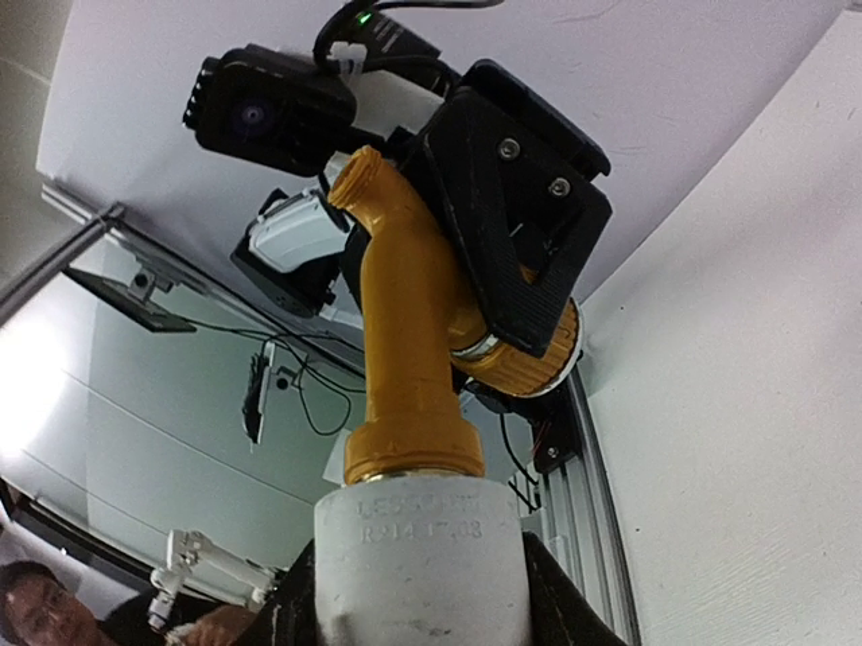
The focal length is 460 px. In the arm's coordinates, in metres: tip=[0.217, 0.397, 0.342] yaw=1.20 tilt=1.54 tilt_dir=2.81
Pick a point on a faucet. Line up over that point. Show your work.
Faucet: at (411, 337)
Spot straight below the gripper: (812, 638)
Error right in the picture ≈ 0.030 m, after correcting for the viewing angle (in raw pixels, the point is left of the landing spot)
Error up in the picture ≈ 0.027 m
Picture right, in the arm's axes = (cos(yaw), sin(yaw)) = (cos(1.20), sin(1.20)) = (0.362, 0.932)
Picture up, in the arm's axes = (-sin(yaw), cos(yaw)) = (-0.932, 0.362)
Move = error right × picture right + error up × picture up = 0.030 × (0.362, 0.932) + 0.027 × (-0.932, 0.362) = (-0.014, 0.038) m
New position = tip + move = (0.217, 0.397) + (-0.014, 0.038) = (0.203, 0.435) m
Length of the move = √((-0.014)² + 0.038²) = 0.040 m
Already lined up (within 0.02 m)? 0.040 ≥ 0.02, so no
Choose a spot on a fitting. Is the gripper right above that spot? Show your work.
Fitting: at (420, 557)
Spot straight below the gripper: (812, 638)
Error right in the picture ≈ 0.021 m, after correcting for the viewing angle (in raw pixels, the point is left of the landing spot)
Error up in the picture ≈ -0.018 m, after correcting for the viewing angle (in raw pixels, the point is above the landing spot)
Picture right, in the arm's axes = (cos(yaw), sin(yaw)) = (cos(1.20), sin(1.20)) = (0.362, 0.932)
Picture up, in the arm's axes = (-sin(yaw), cos(yaw)) = (-0.932, 0.362)
Move = error right × picture right + error up × picture up = 0.021 × (0.362, 0.932) + (-0.018) × (-0.932, 0.362) = (0.024, 0.013) m
New position = tip + move = (0.217, 0.397) + (0.024, 0.013) = (0.241, 0.410) m
Length of the move = √(0.024² + 0.013²) = 0.027 m
Lined up (within 0.02 m)? 0.027 ≥ 0.02, so no
